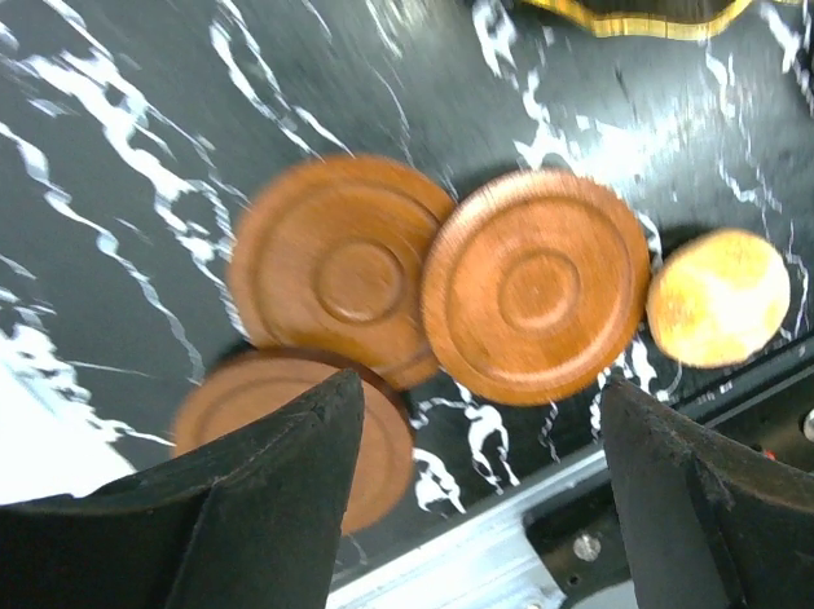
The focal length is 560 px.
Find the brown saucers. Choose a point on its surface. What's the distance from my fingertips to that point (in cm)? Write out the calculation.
Where the fingertips would meet: pixel (479, 382), depth ≈ 14.9 cm
Brown saucers: pixel (535, 287), depth ≈ 25.7 cm
Ahead = object depth − fingertip depth = 25.7 − 14.9 = 10.8 cm
Right of the fingertips ≈ 2.4 cm
Down from the fingertips ≈ -3.1 cm
Distance = √(ahead² + right² + down²) = √(10.8² + 2.4² + (-3.1)²) = 11.5 cm
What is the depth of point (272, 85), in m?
0.225
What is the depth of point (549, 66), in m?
0.238
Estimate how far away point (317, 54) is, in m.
0.224
